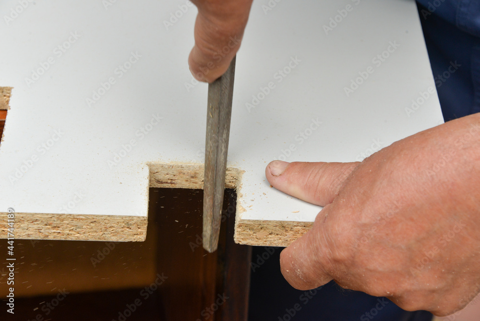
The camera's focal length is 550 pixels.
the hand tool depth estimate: 0.41 m
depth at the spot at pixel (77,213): 0.40 m
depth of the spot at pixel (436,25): 0.55 m
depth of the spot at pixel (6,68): 0.46 m
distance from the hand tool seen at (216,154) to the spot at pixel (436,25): 0.29 m
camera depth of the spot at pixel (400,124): 0.47 m
